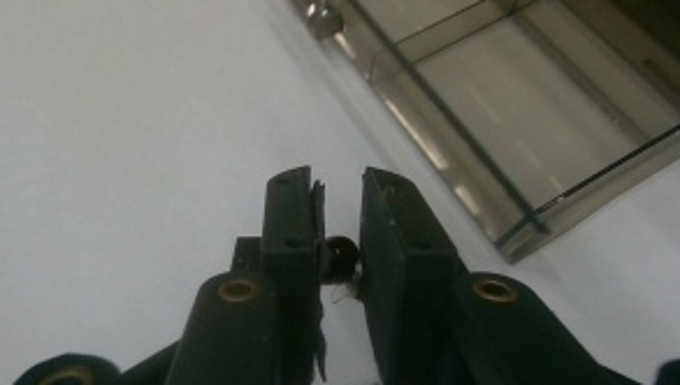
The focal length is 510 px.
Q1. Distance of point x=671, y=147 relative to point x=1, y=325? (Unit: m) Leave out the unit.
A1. 0.223

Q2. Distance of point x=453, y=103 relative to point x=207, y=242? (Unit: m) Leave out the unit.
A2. 0.101

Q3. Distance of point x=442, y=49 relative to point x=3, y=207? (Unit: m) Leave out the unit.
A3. 0.170

